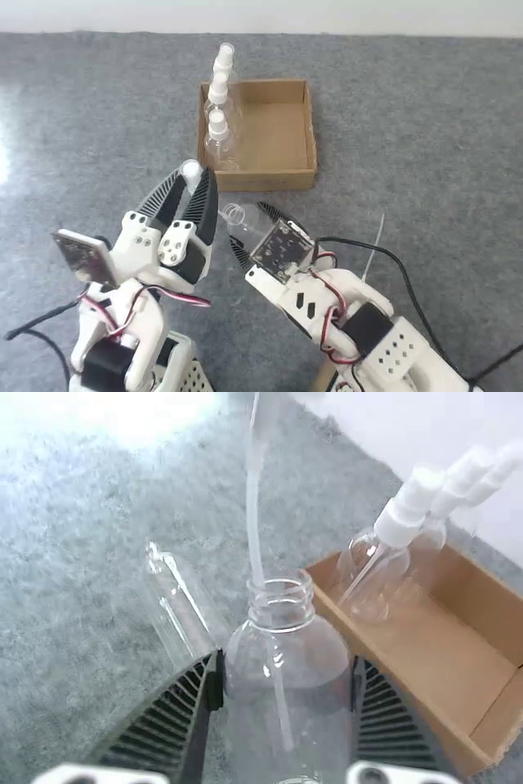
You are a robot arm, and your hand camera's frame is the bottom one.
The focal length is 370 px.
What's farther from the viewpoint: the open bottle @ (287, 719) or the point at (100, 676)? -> point at (100, 676)
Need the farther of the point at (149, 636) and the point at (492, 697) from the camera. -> point at (492, 697)
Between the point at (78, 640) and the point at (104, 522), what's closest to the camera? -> point at (78, 640)
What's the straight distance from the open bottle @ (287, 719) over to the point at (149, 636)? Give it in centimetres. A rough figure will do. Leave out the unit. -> 16
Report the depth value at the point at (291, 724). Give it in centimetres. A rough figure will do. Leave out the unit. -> 13
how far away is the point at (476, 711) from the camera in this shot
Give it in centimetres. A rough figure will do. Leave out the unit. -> 29
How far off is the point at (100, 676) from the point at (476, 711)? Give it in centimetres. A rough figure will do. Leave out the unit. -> 28
